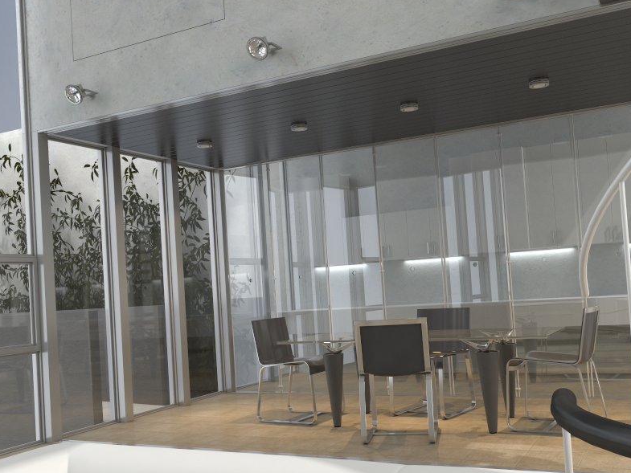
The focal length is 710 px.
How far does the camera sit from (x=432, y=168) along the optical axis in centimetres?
746

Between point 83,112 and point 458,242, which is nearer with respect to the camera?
point 83,112

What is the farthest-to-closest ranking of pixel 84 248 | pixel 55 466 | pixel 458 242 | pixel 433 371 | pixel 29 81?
pixel 458 242 > pixel 84 248 > pixel 29 81 > pixel 433 371 > pixel 55 466

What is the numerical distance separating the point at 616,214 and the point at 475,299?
5.03 feet

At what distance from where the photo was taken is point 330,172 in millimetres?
7982

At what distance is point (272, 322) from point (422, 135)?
8.21 feet

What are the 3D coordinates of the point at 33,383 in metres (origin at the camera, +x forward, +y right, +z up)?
(6.02, -2.41, -1.26)

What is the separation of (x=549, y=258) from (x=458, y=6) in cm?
317

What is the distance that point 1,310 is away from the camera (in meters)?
5.81

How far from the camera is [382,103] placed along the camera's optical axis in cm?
604

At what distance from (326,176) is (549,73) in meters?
3.08

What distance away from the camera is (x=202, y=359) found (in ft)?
26.8

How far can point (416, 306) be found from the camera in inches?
293

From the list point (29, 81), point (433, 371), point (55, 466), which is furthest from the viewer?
point (29, 81)

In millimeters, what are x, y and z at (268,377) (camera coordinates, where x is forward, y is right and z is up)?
(8210, -550, -1642)

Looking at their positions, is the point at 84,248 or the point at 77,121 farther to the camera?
the point at 84,248

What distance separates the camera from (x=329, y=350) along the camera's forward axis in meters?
6.02

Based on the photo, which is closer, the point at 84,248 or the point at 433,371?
the point at 433,371

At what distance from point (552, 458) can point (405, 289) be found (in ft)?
10.2

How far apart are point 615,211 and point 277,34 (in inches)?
141

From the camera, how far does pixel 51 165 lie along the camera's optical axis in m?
6.44

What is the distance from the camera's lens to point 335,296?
25.9 ft

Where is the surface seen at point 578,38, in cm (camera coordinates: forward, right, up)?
(469, 170, 128)
